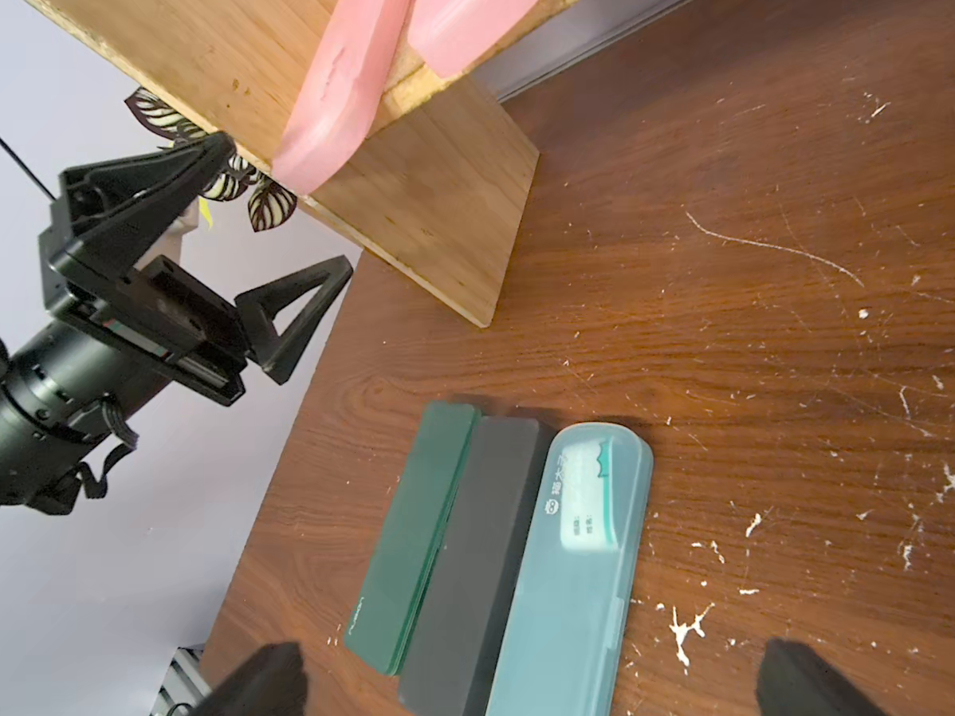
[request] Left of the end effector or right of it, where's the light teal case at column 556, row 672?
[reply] right
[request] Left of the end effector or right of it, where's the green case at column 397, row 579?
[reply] left
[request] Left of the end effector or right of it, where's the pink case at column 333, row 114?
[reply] left
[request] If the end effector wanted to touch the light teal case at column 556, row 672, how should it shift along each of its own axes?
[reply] right: 2.5 centimetres, then down: 19.6 centimetres, then forward: 14.2 centimetres
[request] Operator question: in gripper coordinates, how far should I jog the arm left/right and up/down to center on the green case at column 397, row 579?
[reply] left: 9.3 centimetres, then down: 23.9 centimetres
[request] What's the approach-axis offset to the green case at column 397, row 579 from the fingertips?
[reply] 24.7 centimetres
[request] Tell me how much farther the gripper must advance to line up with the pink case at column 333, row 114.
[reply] 23.7 centimetres
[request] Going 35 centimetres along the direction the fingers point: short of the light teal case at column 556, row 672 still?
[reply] no
